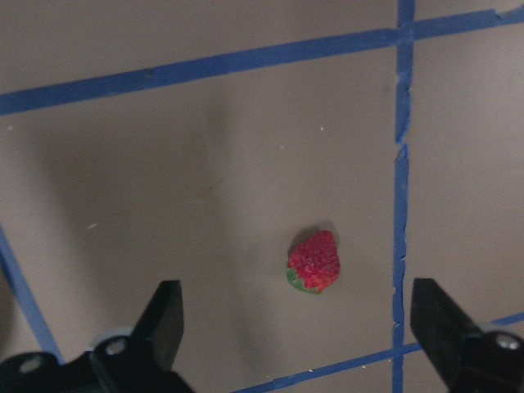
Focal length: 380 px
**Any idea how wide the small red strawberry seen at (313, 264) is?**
around 35 millimeters

